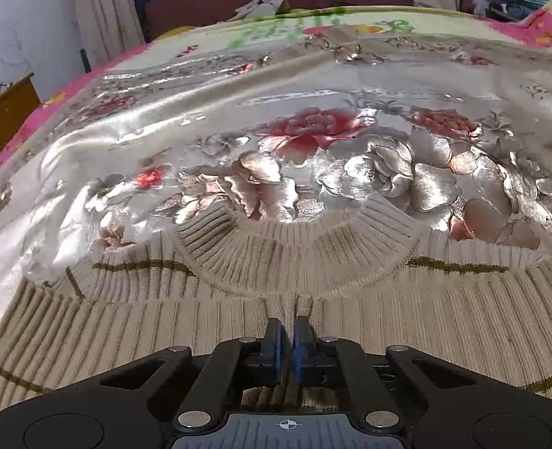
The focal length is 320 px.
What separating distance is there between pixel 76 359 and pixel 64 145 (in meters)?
0.357

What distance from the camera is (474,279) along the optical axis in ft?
0.480

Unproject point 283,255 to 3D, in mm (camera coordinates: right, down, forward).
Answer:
(4, 18, 184)

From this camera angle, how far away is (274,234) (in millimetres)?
196

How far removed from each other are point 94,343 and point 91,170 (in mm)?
238

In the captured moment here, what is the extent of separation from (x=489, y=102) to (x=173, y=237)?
36.7 centimetres

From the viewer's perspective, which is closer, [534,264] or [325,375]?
[325,375]

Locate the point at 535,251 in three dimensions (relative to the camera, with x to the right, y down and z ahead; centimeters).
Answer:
(16.3, 1.4, 15.3)

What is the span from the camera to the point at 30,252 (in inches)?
9.61

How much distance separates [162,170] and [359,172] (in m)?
0.179

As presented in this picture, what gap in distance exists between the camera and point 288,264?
0.178m

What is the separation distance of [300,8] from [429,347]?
182.2cm

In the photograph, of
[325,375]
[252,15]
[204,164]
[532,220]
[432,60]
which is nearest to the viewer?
[325,375]

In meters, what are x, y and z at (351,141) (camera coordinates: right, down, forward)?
(0.065, -0.073, 0.265)

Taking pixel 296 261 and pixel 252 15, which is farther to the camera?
pixel 252 15

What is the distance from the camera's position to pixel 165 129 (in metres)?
0.360

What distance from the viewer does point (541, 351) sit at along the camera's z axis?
0.344 ft

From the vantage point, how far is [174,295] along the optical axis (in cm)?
17.6

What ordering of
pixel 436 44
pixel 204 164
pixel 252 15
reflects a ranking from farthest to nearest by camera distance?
pixel 252 15 > pixel 436 44 > pixel 204 164

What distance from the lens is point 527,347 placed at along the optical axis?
0.359 feet

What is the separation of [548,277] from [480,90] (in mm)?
300

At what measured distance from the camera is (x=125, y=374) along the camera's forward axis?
0.221 ft

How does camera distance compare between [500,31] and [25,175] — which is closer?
[25,175]
